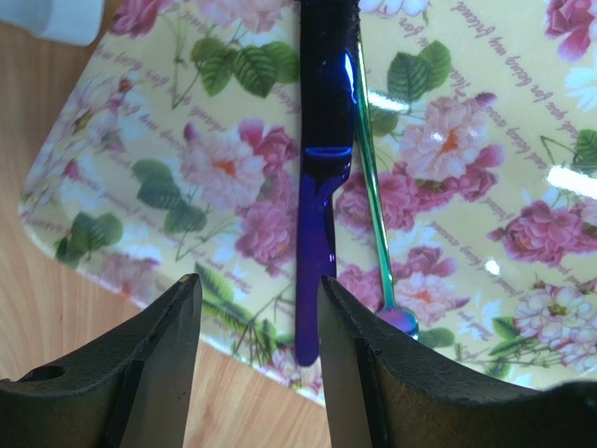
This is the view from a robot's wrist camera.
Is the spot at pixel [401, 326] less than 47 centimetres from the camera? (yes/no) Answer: yes
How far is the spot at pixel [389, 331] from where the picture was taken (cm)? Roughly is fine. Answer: Looks like 10 centimetres.
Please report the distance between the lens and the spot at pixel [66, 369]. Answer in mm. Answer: Approximately 73 millimetres.
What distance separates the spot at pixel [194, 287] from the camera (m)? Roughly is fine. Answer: The depth is 0.13 metres.
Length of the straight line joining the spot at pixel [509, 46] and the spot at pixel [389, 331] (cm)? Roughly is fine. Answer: They're about 11 centimetres apart.
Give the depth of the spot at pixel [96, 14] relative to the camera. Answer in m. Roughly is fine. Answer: Somewhere near 0.13 metres.
